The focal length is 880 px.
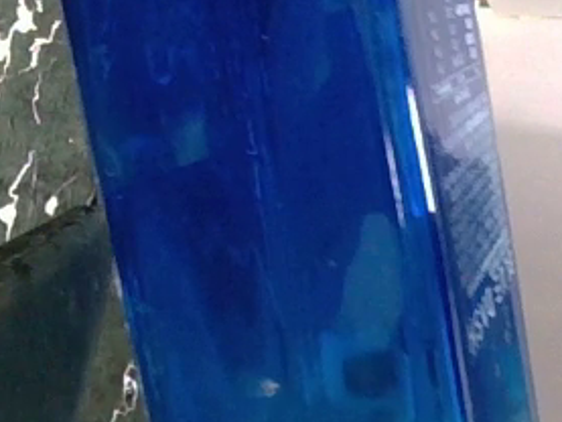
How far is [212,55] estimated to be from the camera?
0.132 meters

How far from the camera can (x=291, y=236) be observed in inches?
5.31

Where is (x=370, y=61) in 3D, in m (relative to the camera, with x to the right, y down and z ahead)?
(0.013, -0.021, 0.124)

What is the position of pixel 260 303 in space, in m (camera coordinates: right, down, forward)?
(-0.003, 0.014, 0.140)

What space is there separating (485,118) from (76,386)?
8.6cm

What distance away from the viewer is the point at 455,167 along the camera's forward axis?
14.0 cm

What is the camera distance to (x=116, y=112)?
143mm

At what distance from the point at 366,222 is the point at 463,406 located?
32mm

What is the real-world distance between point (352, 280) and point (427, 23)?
0.137ft

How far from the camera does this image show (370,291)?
13.2 cm

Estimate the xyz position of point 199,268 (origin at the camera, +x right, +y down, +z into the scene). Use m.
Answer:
(-0.012, 0.009, 0.143)

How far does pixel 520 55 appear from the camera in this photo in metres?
0.736

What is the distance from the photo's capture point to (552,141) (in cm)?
70.7

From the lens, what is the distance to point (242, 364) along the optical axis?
14.4cm

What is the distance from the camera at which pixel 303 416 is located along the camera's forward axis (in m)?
0.142

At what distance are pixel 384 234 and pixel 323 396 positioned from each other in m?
0.029
